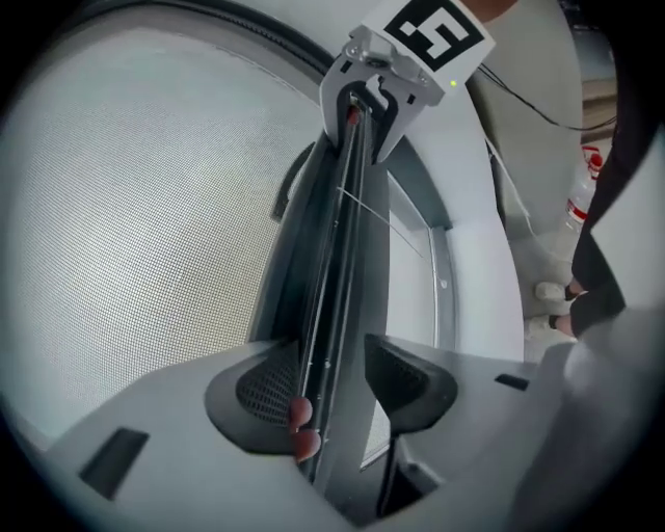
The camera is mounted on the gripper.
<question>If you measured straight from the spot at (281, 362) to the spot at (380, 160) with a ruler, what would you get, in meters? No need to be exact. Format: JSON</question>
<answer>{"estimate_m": 0.22}</answer>
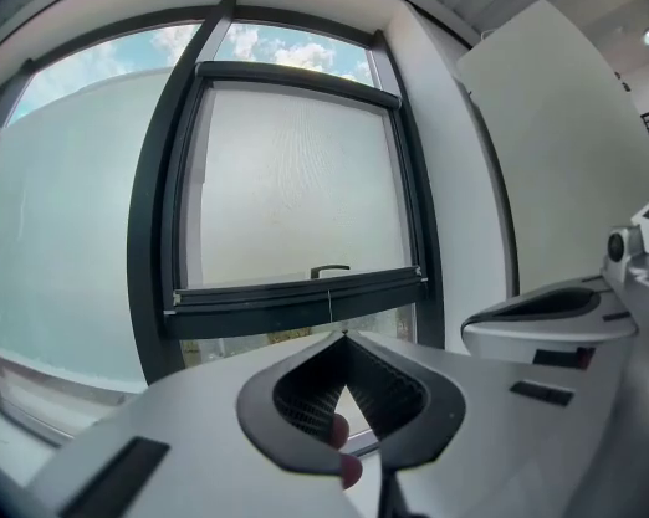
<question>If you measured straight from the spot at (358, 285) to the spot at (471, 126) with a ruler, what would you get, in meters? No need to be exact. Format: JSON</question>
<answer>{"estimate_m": 0.65}</answer>
